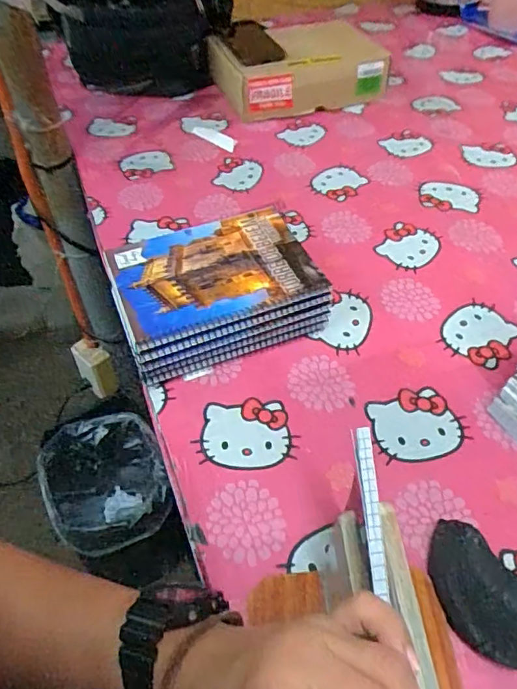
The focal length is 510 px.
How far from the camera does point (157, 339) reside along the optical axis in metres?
0.466

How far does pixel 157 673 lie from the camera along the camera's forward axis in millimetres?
250

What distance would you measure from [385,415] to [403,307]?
15.2 cm

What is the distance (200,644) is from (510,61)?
4.023 feet

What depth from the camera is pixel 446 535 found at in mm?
392

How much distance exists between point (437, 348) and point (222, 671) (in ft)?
1.285

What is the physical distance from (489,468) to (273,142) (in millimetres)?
610

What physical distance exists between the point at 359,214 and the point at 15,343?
135.7cm

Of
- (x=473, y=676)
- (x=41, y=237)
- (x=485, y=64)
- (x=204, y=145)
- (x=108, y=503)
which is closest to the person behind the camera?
(x=473, y=676)

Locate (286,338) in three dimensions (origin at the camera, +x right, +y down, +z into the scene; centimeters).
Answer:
(2.9, -0.6, 53.2)

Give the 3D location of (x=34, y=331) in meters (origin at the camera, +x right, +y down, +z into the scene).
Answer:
(-0.756, -0.043, 1.740)

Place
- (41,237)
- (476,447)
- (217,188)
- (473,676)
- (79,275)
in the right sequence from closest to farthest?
(473,676) → (476,447) → (217,188) → (79,275) → (41,237)

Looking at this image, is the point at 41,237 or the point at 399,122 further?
the point at 41,237

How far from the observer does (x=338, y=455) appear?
451 millimetres

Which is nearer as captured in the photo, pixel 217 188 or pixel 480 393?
pixel 480 393

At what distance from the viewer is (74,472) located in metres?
1.089

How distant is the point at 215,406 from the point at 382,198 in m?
0.415

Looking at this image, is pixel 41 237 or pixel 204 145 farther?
pixel 41 237

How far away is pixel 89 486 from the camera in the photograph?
1.103 meters

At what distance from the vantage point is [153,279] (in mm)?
525

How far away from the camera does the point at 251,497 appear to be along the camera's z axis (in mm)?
430

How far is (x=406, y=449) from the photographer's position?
0.456 m

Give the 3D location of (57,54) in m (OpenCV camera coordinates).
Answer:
(-0.409, -0.591, 1.049)
